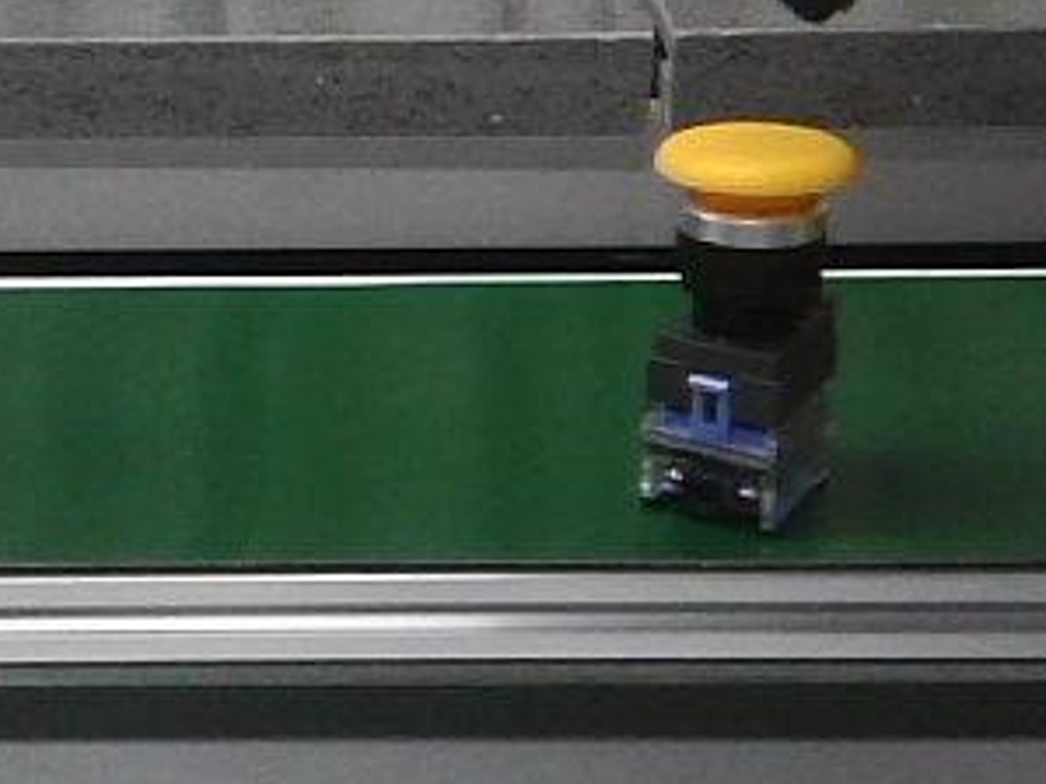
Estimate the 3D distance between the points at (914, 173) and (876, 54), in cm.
6.1
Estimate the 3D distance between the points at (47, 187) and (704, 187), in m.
0.413
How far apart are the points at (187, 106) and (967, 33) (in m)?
0.291
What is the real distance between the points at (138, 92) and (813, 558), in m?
0.392
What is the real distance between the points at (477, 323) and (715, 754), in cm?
12.7
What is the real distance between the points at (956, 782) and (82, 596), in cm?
19.6
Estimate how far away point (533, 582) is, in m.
0.341
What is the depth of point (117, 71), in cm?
64.8
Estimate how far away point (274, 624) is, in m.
0.347
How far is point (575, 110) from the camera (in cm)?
64.6
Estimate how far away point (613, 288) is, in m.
0.460
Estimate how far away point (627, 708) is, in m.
0.408
